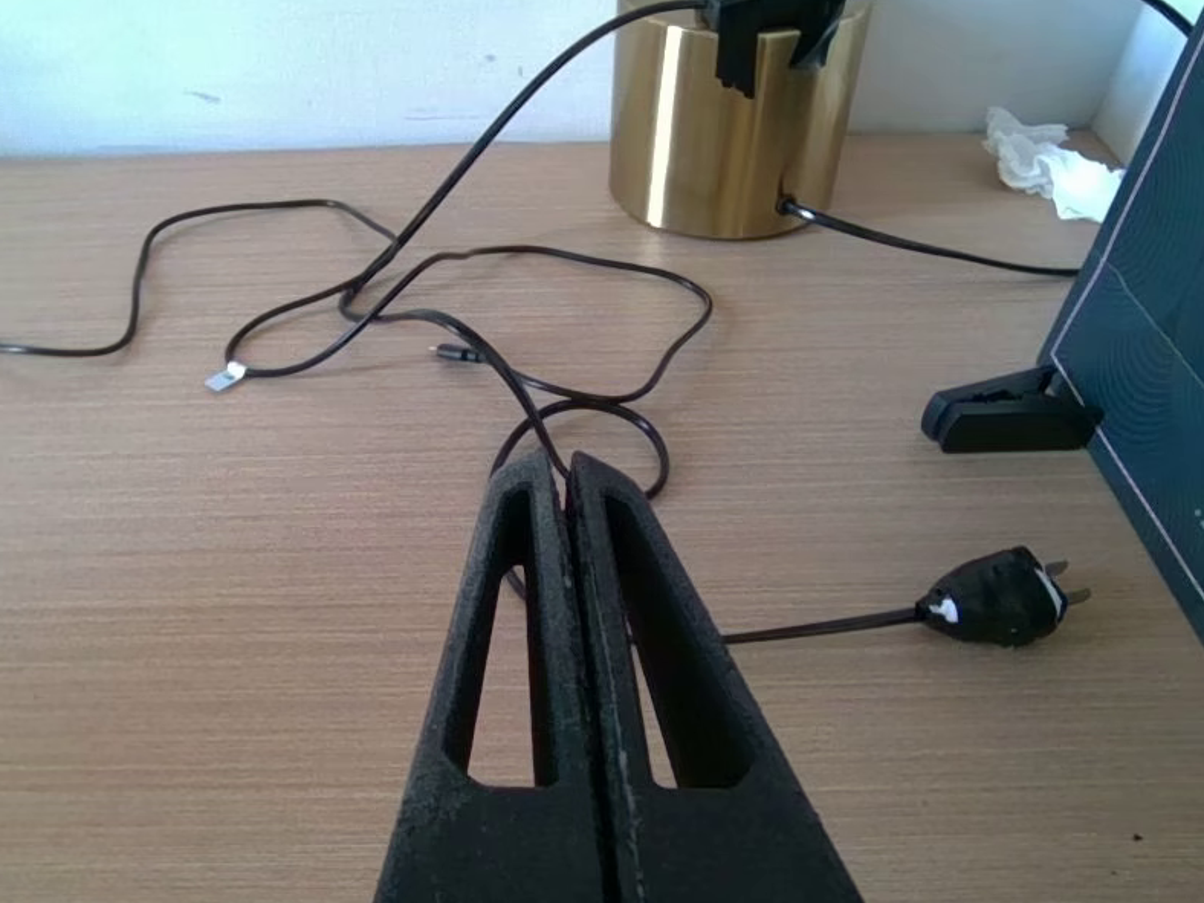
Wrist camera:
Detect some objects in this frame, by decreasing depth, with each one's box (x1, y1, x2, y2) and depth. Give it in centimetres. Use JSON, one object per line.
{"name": "crumpled white tissue", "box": [982, 107, 1121, 222], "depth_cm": 52.0}
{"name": "black clip", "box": [921, 365, 1103, 452], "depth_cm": 39.1}
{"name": "black power plug", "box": [915, 545, 1089, 648], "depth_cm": 33.4}

